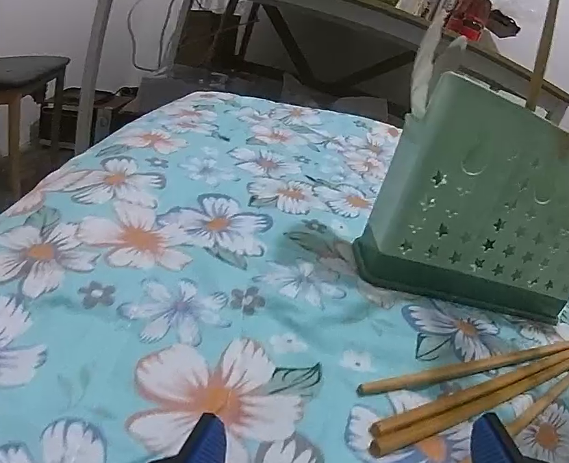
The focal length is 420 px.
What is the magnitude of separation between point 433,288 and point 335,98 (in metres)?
1.28

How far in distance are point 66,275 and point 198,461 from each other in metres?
0.14

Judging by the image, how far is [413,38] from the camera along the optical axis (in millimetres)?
803

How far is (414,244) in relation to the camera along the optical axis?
0.26 m

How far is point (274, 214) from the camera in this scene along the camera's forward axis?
0.30 m

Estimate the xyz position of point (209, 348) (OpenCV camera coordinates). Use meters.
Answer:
(-0.033, 0.049, 0.175)

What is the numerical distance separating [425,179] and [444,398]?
0.12 m

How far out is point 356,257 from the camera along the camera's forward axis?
0.933ft

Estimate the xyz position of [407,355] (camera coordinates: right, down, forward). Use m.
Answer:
(0.062, 0.062, 0.201)

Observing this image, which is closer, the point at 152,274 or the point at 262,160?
the point at 152,274

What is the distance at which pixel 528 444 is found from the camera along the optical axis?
0.540 feet

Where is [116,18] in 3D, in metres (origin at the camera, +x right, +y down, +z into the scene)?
(-0.820, -1.050, 1.728)

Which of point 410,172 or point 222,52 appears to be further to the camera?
point 222,52

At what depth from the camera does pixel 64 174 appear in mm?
281

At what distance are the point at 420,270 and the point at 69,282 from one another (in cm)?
21.0

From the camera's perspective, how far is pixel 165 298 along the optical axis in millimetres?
195

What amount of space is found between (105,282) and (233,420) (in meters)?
0.10

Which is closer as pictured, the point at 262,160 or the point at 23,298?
the point at 23,298

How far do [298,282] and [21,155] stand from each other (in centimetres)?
158.7

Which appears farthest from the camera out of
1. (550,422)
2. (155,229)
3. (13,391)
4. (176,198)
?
(176,198)

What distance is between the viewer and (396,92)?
1751 millimetres

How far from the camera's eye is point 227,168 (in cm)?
35.3

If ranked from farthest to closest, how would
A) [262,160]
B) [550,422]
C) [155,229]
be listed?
[262,160] > [155,229] > [550,422]
